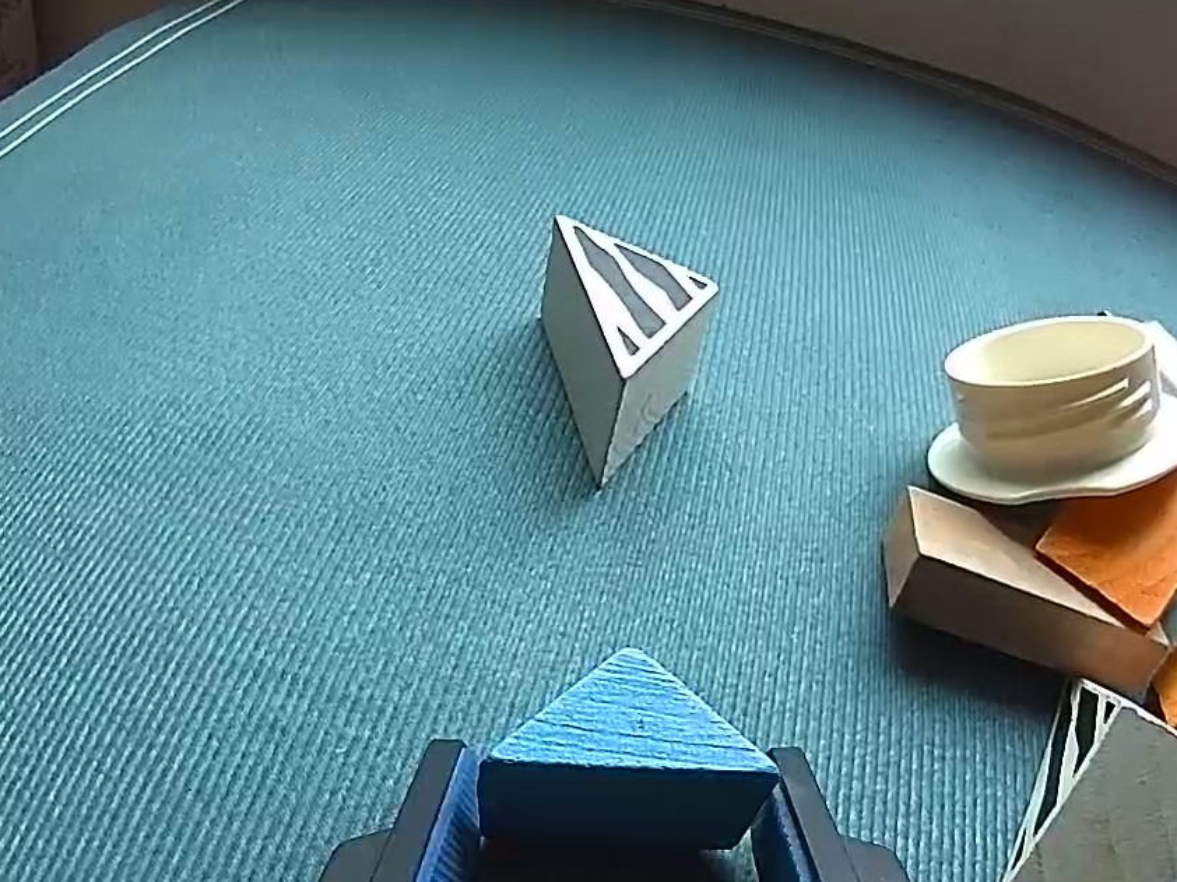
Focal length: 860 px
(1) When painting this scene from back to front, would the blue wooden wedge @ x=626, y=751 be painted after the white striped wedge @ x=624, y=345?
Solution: Yes.
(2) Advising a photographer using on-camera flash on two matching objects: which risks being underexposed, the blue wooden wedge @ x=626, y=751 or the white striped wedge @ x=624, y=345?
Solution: The white striped wedge.
